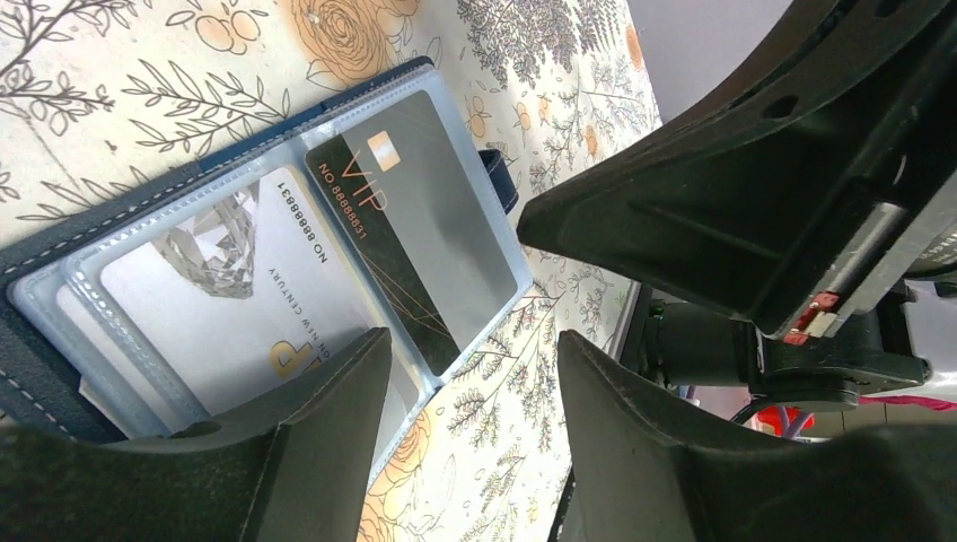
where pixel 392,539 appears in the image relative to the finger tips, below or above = below
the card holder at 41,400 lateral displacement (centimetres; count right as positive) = -7.9
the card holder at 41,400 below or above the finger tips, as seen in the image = below
